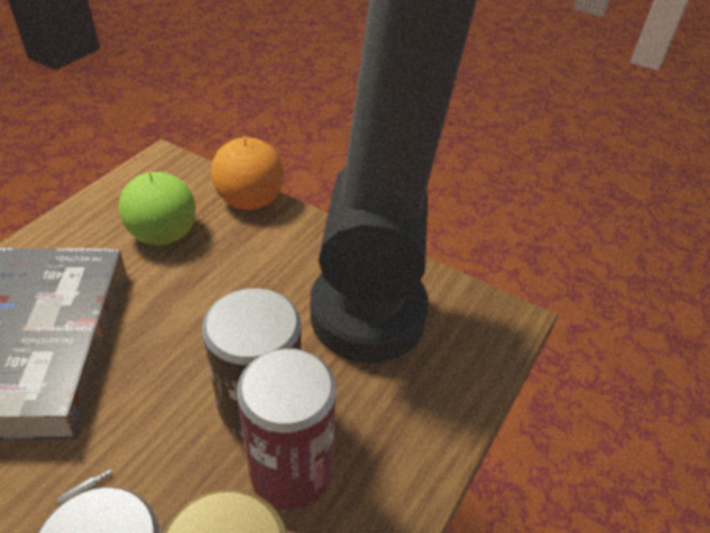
greater camera distance (the book seen at (x=25, y=344), the can seen at (x=289, y=426))	book
pixel (x=222, y=141) vs pixel (x=428, y=20) nearer	pixel (x=428, y=20)
pixel (x=347, y=65) distance from viewpoint (metres)	2.45
depth at pixel (x=106, y=511) (metres)	0.44
pixel (x=649, y=329) z-depth (metres)	1.56
estimated 3D distance, pixel (x=106, y=511) to the can seen at (x=289, y=426) (metres)	0.16
depth reading for pixel (x=709, y=161) (metres)	2.10
